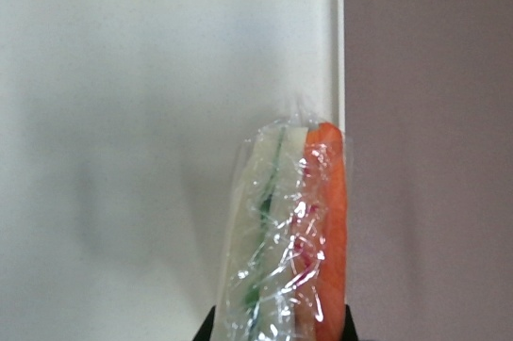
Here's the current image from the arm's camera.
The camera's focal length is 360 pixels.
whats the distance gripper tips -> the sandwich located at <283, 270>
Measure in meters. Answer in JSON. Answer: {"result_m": 0.045}
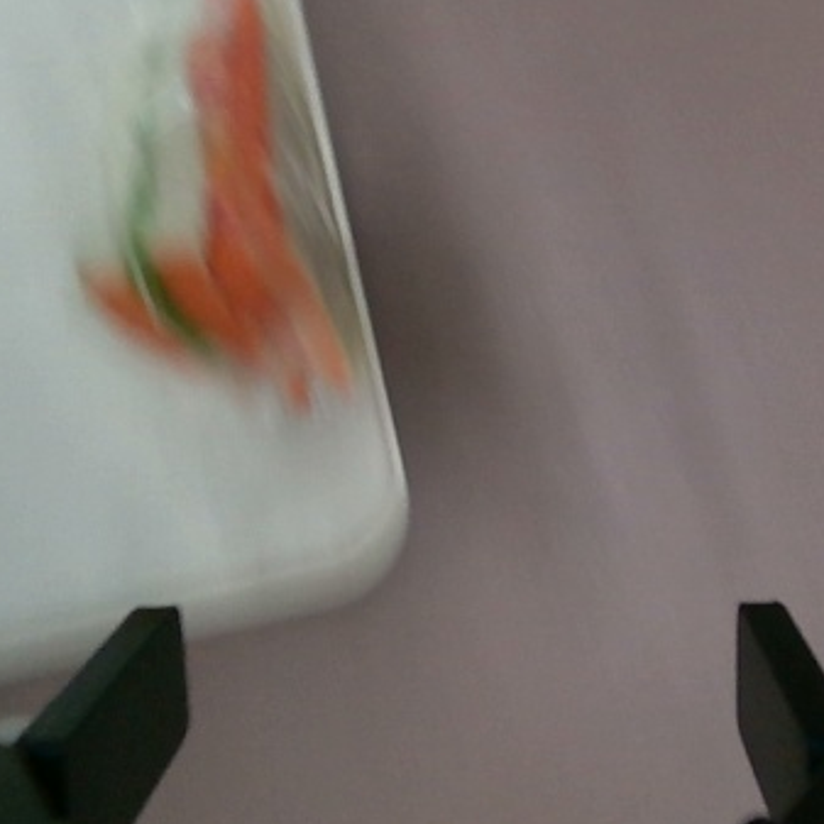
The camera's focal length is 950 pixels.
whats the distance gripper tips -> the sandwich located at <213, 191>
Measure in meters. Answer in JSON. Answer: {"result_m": 0.179}
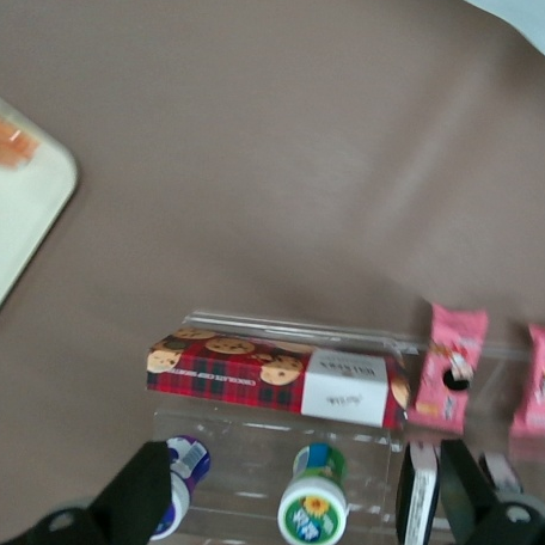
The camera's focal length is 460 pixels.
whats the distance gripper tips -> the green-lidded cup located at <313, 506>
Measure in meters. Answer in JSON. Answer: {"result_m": 0.237}
